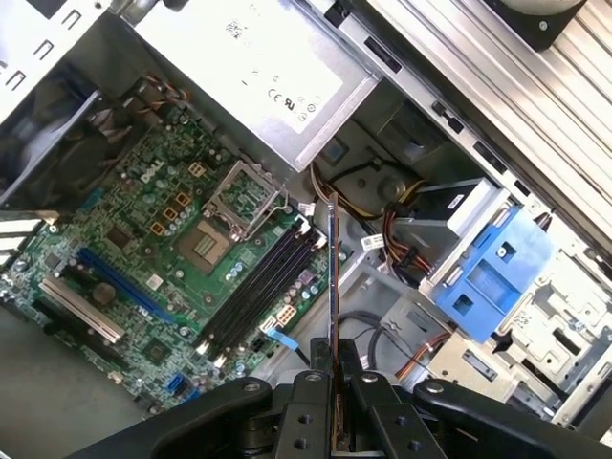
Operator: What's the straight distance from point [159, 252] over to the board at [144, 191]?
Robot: 2.4 inches
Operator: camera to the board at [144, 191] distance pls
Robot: 14.2 inches
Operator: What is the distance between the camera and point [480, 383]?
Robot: 9.8 inches
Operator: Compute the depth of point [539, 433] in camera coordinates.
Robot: 3.3 inches
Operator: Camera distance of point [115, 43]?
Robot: 9.2 inches
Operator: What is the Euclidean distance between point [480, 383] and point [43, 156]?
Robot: 12.0 inches
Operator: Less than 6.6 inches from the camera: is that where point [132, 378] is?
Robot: nope
